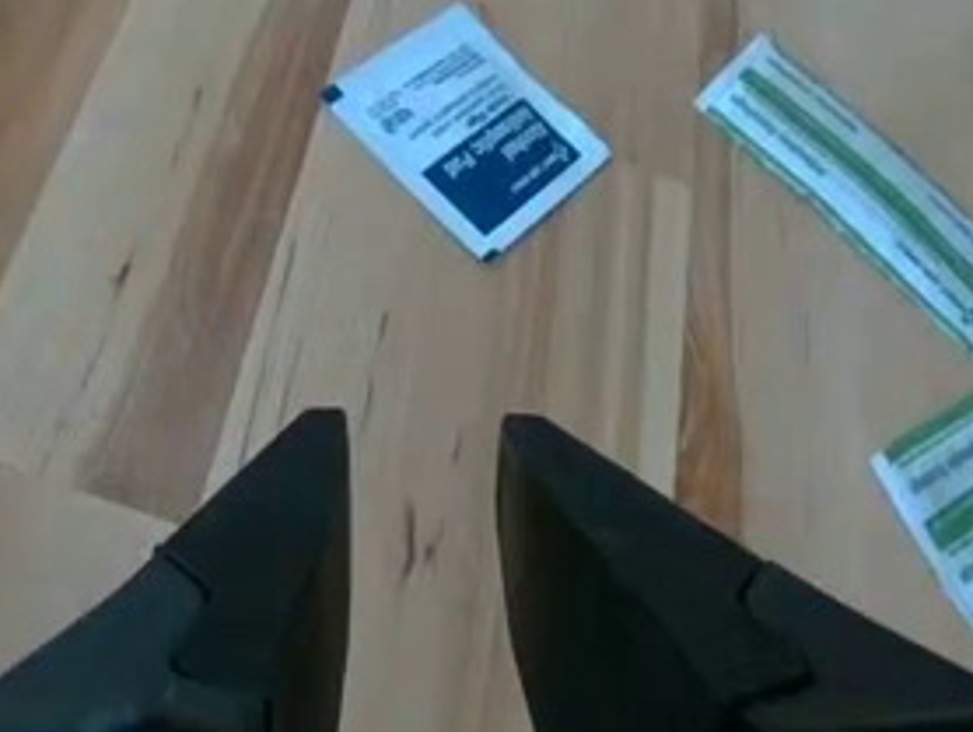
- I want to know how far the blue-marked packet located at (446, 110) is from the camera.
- ~24.8 cm
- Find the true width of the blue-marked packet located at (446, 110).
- ~5.0 cm
